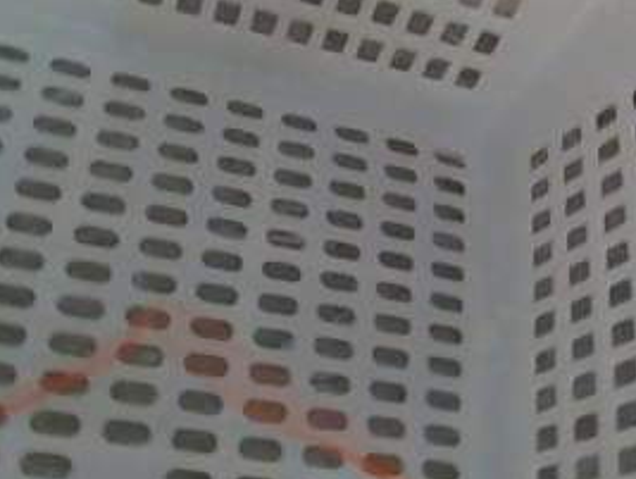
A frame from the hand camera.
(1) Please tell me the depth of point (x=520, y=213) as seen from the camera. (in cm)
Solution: That's 27.1 cm.
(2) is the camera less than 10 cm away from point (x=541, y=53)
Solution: no
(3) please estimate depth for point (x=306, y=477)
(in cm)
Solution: The depth is 23.2 cm.
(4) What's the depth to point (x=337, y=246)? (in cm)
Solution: About 26.4 cm from the camera.
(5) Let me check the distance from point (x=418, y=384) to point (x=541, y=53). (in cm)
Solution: Looks like 9.9 cm.
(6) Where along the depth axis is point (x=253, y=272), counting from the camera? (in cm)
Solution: It's about 25.0 cm away.
